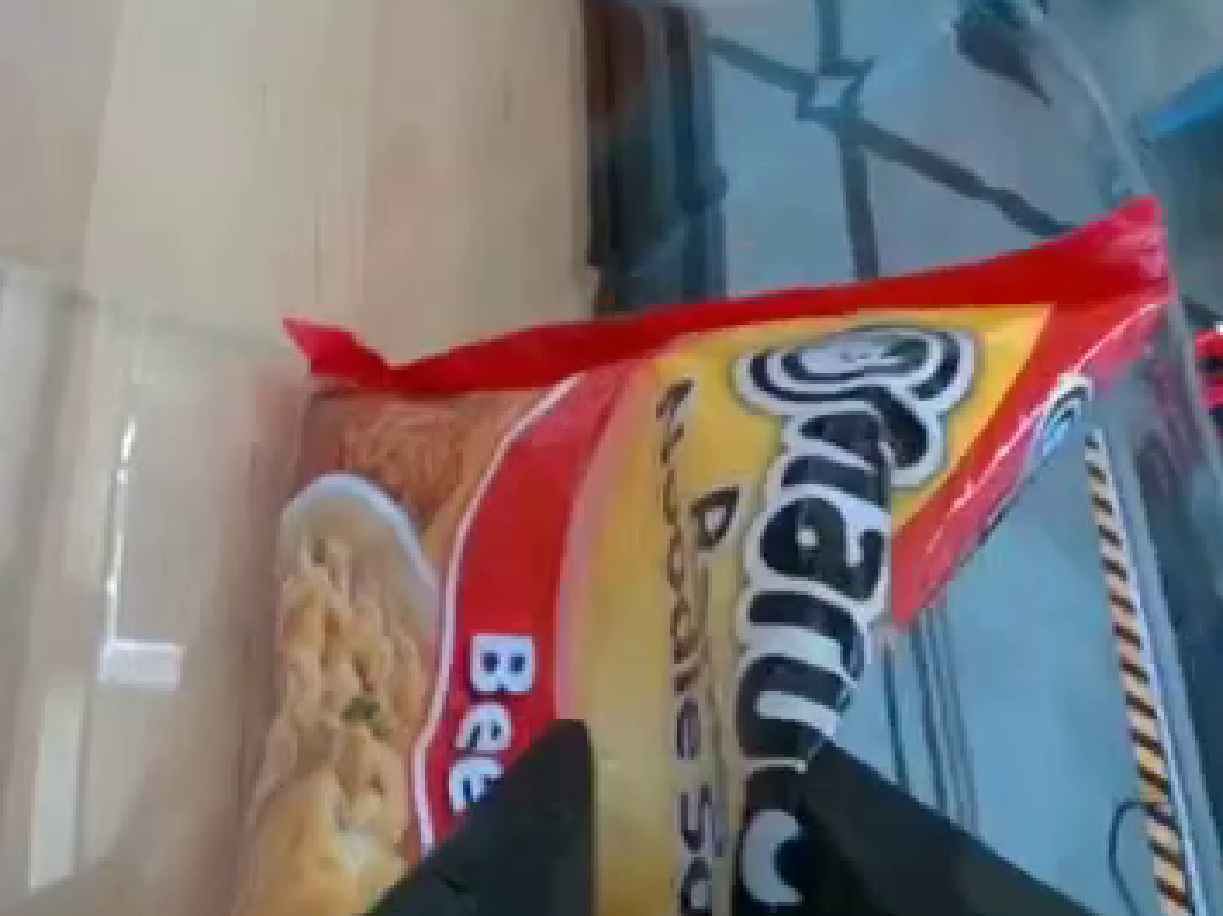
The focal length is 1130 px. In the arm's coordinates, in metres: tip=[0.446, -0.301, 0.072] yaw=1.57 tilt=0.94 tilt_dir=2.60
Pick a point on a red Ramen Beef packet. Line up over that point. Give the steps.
Red Ramen Beef packet: pixel (741, 630)
Going straight down, the gripper lands at: (643, 789)
Error right in the image ≈ -0.004 m
Error up in the image ≈ 0.009 m
Image right, in the arm's axes = (cos(yaw), sin(yaw)) = (cos(1.57), sin(1.57)) = (0.001, 1.000)
Image up, in the arm's axes = (-sin(yaw), cos(yaw)) = (-1.000, 0.001)
Move = error right × image right + error up × image up = -0.004 × (0.001, 1.000) + 0.009 × (-1.000, 0.001) = (-0.009, -0.004) m
Target = tip + move = (0.446, -0.301) + (-0.009, -0.004) = (0.437, -0.305) m
Length of the move = √((-0.009)² + (-0.004)²) = 0.010 m
Lined up already (within 0.02 m)? 0.010 < 0.02, so yes
